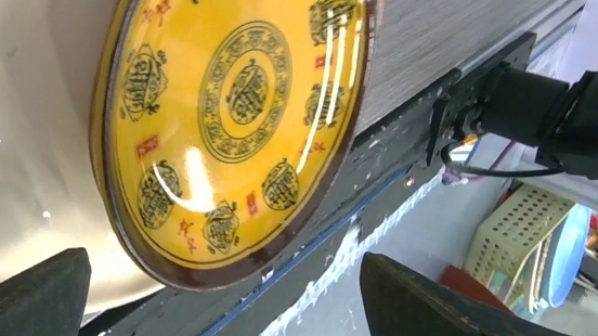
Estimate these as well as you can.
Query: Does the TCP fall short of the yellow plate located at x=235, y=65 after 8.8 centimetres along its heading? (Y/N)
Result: N
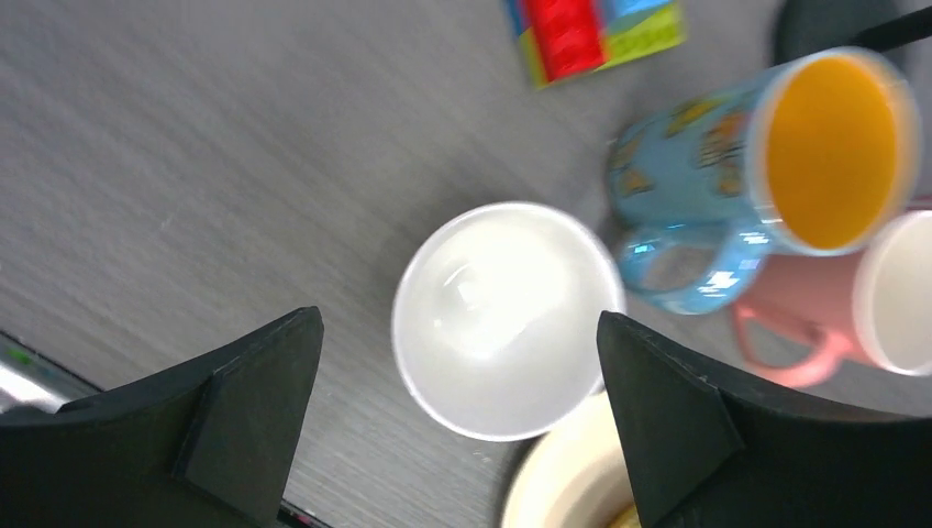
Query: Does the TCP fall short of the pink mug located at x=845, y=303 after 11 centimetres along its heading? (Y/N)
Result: N
